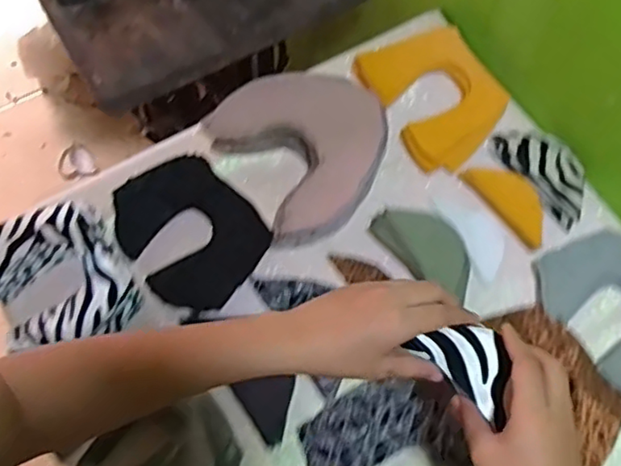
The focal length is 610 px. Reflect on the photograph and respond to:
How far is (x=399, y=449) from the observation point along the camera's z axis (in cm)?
57.2

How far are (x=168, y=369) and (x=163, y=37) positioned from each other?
1.601 ft

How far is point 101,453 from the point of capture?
56.9 cm

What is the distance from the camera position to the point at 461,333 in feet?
1.51

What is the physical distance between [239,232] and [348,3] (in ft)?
1.17

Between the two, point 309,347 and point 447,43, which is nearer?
point 309,347

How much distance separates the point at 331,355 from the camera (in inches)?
16.66

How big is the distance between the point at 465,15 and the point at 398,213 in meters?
0.28

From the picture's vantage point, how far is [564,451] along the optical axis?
385 millimetres

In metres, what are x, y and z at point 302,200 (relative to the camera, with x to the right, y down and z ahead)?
(-0.009, -0.034, 0.633)

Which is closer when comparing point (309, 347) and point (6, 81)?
point (309, 347)

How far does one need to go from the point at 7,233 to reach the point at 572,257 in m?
0.57

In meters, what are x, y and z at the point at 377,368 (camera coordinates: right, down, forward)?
(0.047, 0.095, 0.434)

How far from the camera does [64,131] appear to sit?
1.61 metres

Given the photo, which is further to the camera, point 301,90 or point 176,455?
point 301,90

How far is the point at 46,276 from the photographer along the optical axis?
63.6cm

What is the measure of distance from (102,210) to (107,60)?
20.8 cm

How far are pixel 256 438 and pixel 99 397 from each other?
0.23 metres

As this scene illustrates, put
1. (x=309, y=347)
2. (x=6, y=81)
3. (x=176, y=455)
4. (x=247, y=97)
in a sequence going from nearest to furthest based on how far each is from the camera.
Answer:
(x=309, y=347)
(x=176, y=455)
(x=247, y=97)
(x=6, y=81)

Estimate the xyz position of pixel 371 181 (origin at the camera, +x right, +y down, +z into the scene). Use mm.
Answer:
(67, -56, 675)

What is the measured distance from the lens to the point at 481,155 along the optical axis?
2.265 feet

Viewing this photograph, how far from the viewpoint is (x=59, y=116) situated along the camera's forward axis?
159.2 centimetres

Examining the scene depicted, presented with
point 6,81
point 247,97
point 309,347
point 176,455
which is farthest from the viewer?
point 6,81
